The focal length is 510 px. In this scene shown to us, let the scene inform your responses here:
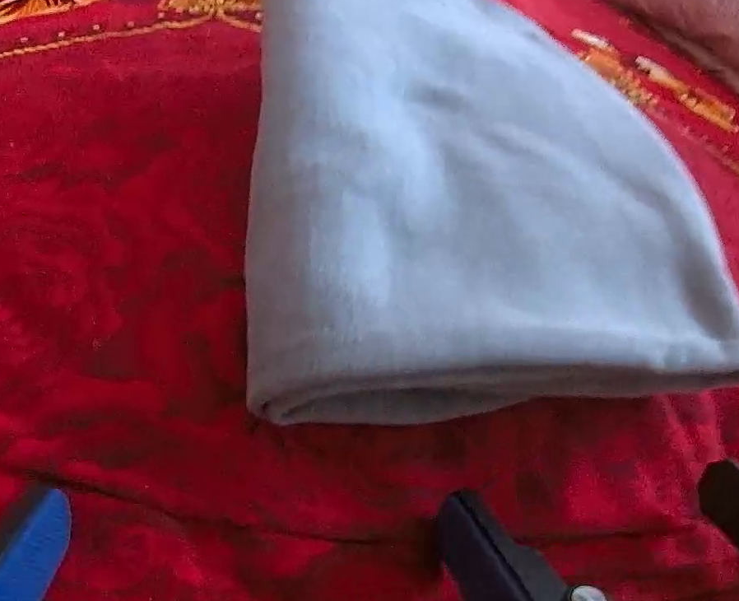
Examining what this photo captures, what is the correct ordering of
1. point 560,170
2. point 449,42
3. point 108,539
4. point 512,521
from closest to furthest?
point 108,539 < point 512,521 < point 560,170 < point 449,42

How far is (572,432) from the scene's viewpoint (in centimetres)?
14.0

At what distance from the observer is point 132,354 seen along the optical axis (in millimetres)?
120

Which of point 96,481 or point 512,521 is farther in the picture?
point 512,521

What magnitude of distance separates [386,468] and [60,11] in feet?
1.213

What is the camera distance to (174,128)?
0.180 m

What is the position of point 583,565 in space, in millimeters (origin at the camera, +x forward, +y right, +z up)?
(117, 64, -69)

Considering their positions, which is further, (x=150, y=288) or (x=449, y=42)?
(x=449, y=42)

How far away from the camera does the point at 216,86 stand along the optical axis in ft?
0.676

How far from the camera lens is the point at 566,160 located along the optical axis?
0.520ft

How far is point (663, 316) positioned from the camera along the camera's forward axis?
13.2 centimetres

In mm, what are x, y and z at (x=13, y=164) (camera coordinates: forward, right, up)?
(155, -134, 58)

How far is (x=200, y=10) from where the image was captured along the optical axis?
282 millimetres

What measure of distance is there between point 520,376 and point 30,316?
131 millimetres

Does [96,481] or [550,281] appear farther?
[550,281]

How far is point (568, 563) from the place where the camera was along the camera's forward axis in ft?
0.384

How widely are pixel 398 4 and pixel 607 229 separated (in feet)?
0.400

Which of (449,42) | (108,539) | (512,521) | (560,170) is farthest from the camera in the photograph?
(449,42)

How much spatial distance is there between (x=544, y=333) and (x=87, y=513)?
0.114 m

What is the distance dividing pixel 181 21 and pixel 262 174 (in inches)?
8.18

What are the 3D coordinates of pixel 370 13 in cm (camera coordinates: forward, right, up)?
(17.4, 0.6, 11.1)

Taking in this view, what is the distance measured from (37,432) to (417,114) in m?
0.146

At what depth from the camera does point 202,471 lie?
0.356ft
